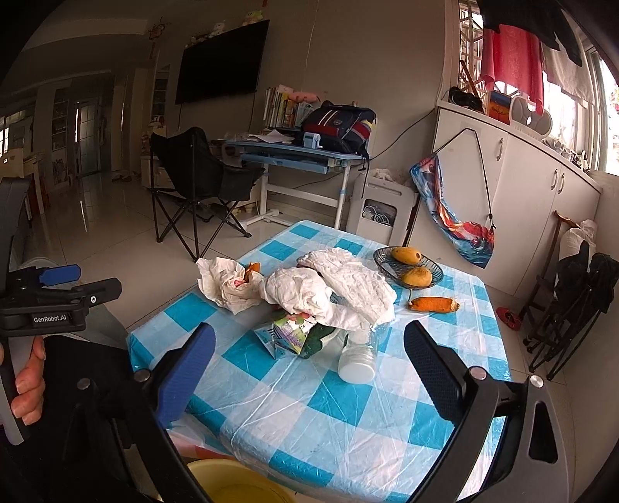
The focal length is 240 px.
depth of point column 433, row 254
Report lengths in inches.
~48 inches
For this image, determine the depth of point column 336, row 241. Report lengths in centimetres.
~52 centimetres
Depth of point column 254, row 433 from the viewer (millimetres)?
~162 millimetres
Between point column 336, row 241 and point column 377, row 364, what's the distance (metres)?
~0.32 metres
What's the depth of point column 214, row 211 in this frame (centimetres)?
~167 centimetres
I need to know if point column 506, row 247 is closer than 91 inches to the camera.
yes
